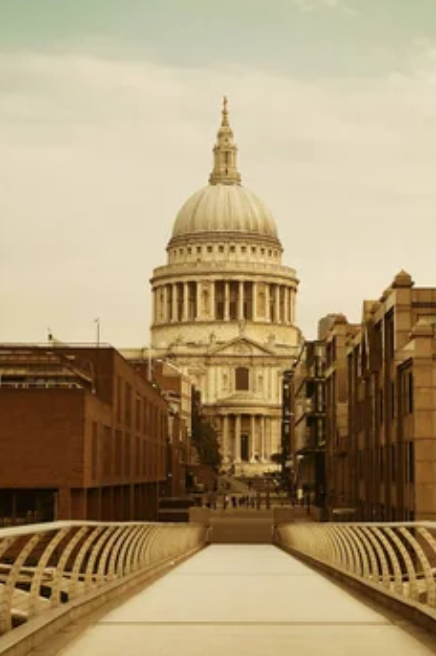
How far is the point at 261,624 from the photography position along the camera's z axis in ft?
55.2

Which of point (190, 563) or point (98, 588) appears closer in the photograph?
point (98, 588)

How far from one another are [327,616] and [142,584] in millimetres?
8254

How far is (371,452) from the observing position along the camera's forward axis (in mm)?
63184

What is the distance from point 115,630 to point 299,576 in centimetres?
1387

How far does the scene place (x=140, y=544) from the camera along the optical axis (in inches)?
1194

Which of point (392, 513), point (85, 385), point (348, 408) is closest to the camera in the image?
point (392, 513)

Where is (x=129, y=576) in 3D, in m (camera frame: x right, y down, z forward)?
(-1.54, 4.30, 24.55)

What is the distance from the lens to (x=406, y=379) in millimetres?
51107

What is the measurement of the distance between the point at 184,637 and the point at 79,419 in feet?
129

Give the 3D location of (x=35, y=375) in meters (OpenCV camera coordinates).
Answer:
(-8.04, 2.11, 62.63)

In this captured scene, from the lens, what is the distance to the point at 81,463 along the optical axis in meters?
54.3

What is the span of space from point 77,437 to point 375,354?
14.7m

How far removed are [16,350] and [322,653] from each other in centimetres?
6148

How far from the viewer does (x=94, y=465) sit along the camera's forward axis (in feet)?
191

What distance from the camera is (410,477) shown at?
49.7 meters

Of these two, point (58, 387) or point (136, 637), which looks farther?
point (58, 387)

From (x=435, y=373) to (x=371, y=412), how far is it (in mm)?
15723

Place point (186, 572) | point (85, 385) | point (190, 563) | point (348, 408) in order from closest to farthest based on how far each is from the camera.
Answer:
point (186, 572) < point (190, 563) < point (85, 385) < point (348, 408)

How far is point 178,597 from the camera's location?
22071 mm

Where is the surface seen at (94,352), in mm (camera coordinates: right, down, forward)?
(-5701, 1153, 65721)

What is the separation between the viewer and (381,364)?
196ft

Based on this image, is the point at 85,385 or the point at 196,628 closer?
the point at 196,628
